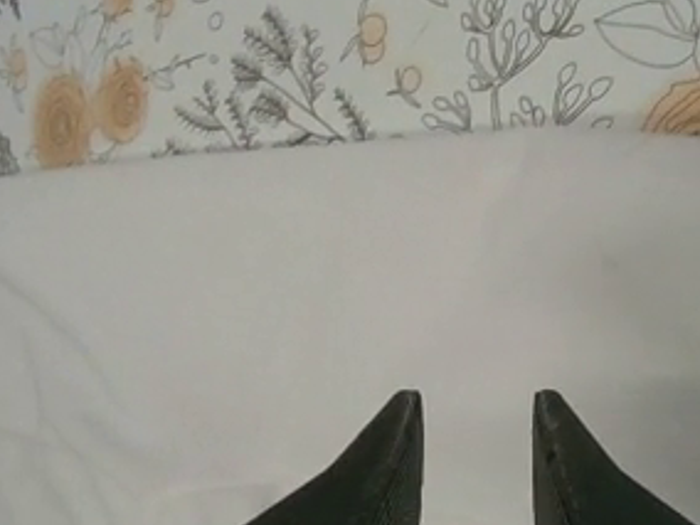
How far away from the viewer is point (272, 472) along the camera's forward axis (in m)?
0.293

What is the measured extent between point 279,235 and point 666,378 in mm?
132

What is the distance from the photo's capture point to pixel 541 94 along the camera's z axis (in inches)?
8.91

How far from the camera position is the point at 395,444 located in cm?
11.8

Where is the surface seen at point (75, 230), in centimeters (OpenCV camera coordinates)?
(-9.9, -1.1, 37.0)

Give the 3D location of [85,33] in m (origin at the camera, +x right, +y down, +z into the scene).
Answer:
(-0.094, -0.083, 0.367)

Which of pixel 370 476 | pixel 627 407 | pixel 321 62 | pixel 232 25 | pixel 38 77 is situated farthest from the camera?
pixel 38 77

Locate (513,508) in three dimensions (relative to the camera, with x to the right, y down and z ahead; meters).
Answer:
(0.039, 0.059, 0.229)

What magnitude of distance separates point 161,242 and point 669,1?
19.1 centimetres

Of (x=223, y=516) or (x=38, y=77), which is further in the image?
(x=38, y=77)

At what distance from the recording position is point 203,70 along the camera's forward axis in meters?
0.318

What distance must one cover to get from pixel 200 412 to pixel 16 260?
0.129 meters

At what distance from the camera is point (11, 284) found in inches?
15.89

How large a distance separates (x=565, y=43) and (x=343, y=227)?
0.273ft

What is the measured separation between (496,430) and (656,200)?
71 millimetres

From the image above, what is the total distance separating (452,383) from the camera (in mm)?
244

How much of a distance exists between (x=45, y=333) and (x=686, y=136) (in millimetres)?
269

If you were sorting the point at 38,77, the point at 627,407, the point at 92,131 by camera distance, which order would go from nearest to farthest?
the point at 627,407 → the point at 92,131 → the point at 38,77

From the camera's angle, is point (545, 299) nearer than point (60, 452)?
Yes

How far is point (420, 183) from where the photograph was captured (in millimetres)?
252

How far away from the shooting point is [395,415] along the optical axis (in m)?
0.132

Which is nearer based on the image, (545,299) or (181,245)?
(545,299)

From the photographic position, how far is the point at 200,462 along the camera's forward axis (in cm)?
31.6
